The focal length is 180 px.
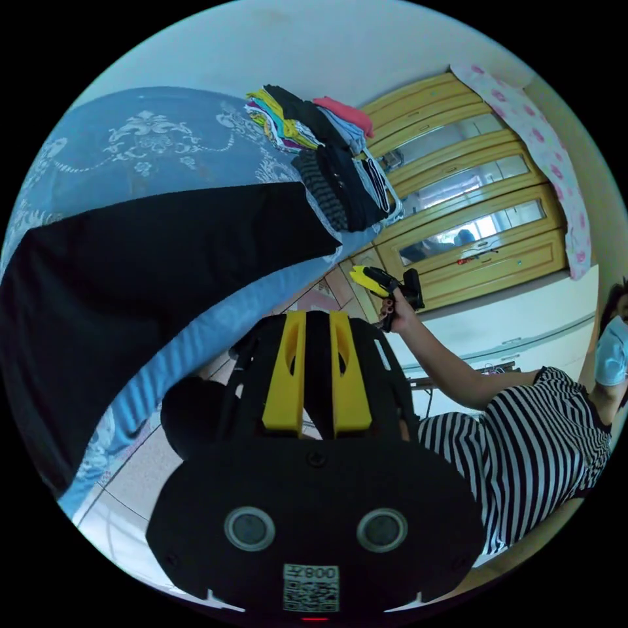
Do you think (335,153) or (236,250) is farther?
(335,153)

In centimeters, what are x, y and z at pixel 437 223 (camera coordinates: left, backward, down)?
(-109.2, -131.9, -86.4)

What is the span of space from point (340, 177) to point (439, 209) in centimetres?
117.0

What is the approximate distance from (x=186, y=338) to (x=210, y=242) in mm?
206

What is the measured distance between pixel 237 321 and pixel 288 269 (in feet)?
0.706

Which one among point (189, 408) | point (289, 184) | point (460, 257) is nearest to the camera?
point (189, 408)

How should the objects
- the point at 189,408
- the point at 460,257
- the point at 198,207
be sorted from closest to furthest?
1. the point at 189,408
2. the point at 198,207
3. the point at 460,257

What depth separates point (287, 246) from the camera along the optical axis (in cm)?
51.5

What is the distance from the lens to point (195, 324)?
29.3 centimetres

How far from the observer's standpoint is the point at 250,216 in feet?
1.436

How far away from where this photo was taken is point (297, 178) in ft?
2.242

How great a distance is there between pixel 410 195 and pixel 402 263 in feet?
2.208

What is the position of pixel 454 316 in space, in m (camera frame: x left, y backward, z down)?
(-1.418, -1.595, -0.032)

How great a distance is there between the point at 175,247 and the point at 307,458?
1.301 feet

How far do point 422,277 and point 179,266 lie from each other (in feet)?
6.265

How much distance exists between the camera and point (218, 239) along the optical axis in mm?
352

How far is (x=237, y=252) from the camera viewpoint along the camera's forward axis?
386 millimetres

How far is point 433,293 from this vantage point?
1690 mm

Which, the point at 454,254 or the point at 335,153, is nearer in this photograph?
the point at 335,153

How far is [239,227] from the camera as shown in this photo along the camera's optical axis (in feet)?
1.319

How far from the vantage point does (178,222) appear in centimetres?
28.4

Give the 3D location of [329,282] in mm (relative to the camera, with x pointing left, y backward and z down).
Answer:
(-125, -1812, -369)
